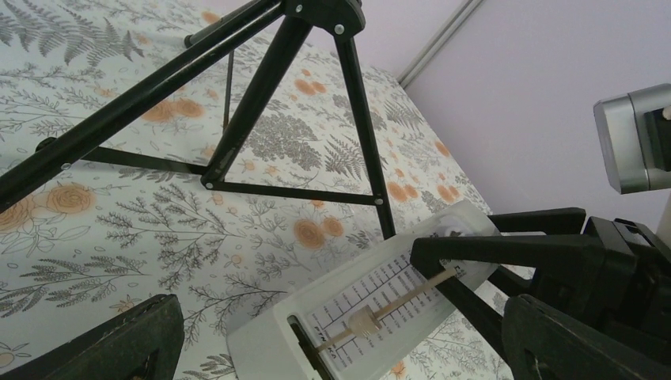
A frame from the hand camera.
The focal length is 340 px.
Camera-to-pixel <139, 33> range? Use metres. 0.431 m.
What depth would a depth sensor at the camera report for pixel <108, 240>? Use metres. 0.262 m.
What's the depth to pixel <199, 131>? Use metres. 0.387 m.
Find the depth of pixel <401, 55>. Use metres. 0.876 m.
